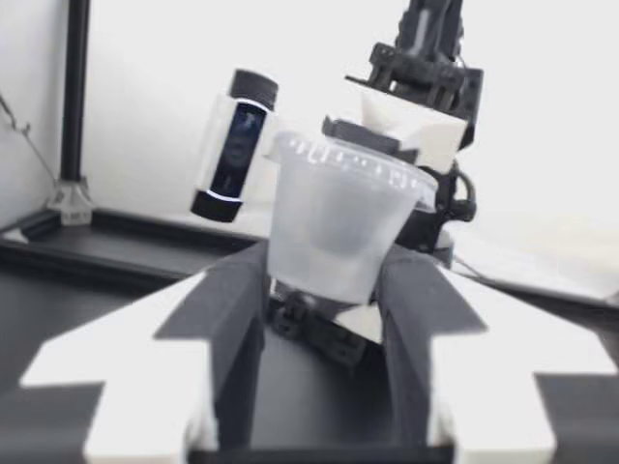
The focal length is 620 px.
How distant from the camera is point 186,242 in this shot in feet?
2.540

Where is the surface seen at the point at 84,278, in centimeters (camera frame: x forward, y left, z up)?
(62.5, 24.7, -5.1)

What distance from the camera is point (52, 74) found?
74.4 centimetres

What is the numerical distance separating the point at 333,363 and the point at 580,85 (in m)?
0.552

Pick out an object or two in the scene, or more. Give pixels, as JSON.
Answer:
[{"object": "cup", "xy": [338, 227]}]

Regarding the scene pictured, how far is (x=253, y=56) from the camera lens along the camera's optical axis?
0.862 metres

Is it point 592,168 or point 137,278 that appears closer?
point 137,278

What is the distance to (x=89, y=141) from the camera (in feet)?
2.957

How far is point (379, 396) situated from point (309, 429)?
76 millimetres

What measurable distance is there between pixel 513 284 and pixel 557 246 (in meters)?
0.197

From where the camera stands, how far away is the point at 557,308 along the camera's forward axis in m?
0.727

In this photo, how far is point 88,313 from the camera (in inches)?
22.00

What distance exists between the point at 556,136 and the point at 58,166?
0.671m

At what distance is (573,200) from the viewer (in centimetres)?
88.2

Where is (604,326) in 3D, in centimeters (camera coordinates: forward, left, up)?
(70.2, -31.3, -11.1)

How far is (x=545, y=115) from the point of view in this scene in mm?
859

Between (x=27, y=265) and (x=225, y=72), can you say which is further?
(x=225, y=72)
